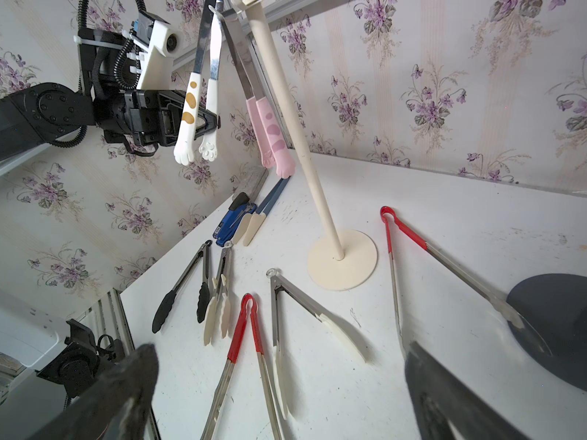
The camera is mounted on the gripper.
Pixel column 8, row 176 or pixel column 343, row 353: which one is farther away from the camera?
That's pixel column 8, row 176.

Along the viewing direction, how far away is pixel column 499, row 68?
I'd estimate 0.448m.

Pixel column 569, row 196 is how far from the camera?
The camera is 0.442m from pixel column 569, row 196.

How far apart, point to point, are pixel column 569, row 196 and pixel column 323, row 232?
Just about 0.416m.

what is distance between pixel column 499, row 68 and pixel column 8, row 176
Roughly 1.004m in a straight line.

Does pixel column 228, row 192 lie farther from the camera than pixel column 497, row 45?
yes

